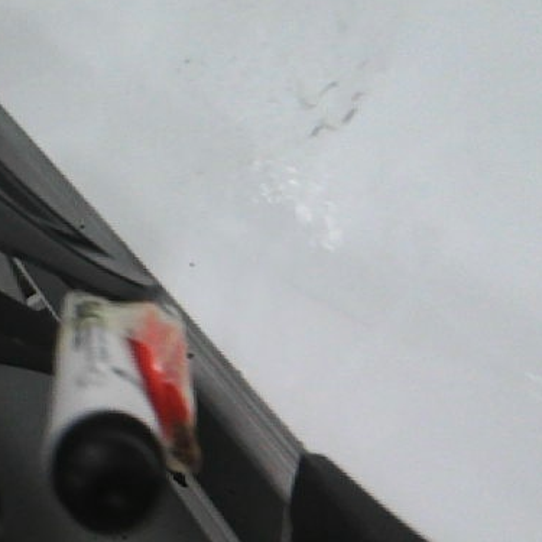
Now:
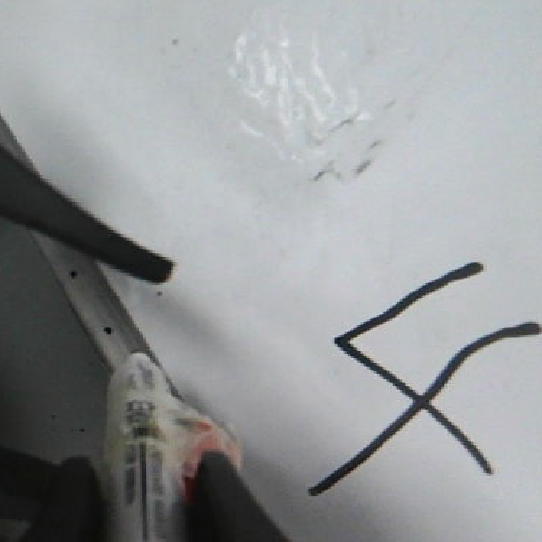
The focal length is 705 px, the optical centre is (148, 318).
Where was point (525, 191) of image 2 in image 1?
[480, 99]
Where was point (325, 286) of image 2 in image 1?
[331, 217]
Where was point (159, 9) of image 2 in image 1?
[172, 41]
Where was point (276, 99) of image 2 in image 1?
[273, 82]
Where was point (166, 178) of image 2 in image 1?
[189, 167]
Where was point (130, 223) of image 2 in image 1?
[161, 212]
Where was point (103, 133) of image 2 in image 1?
[133, 147]
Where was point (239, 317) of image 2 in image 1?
[261, 263]
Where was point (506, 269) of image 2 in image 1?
[476, 162]
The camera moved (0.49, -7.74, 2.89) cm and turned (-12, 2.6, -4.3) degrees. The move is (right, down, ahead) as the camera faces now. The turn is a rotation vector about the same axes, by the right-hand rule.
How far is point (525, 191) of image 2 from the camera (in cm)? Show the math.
Same point in image 1: (480, 99)
Lens distortion: small
Without the rotation = (480, 99) rotated by (12, -2.6, 4.3) degrees = (491, -42)
Shift in y = -42 - 191 = -233 px
Pixels from centre = -42 - 318 = -360 px
Depth = (focal length · move down - pixels from centre · move ahead) / shift = (705 · (-7.74) - (-360) · 2.89) / (-233) = (-5456.7 - (-1040.4)) / (-233) = -4416.3 / (-233) = 19.0 cm
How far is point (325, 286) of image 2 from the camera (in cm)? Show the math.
Same point in image 1: (331, 217)
Lens distortion: small
Without the rotation = (331, 217) rotated by (12, -2.6, 4.3) degrees = (319, 75)
Shift in y = 75 - 286 = -211 px
Pixels from centre = 75 - 318 = -243 px
Depth = (focal length · move down - pixels from centre · move ahead) / shift = (705 · (-7.74) - (-243) · 2.89) / (-211) = (-5456.7 - (-702.27)) / (-211) = -4754.43 / (-211) = 22.5 cm
